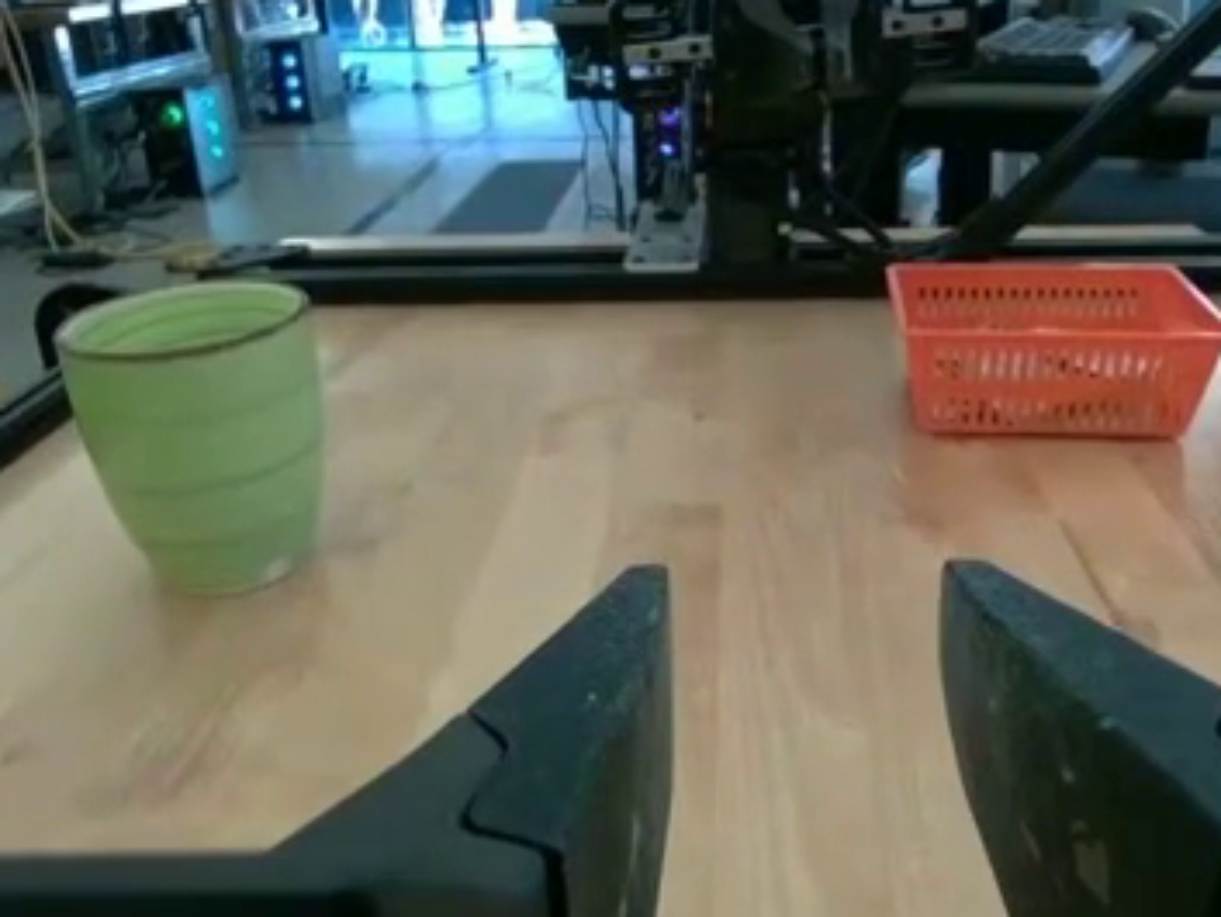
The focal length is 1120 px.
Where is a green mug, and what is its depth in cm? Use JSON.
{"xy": [188, 358], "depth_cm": 37.7}
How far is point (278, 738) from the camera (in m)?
0.351
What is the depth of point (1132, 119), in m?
0.690
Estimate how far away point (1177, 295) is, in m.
0.569
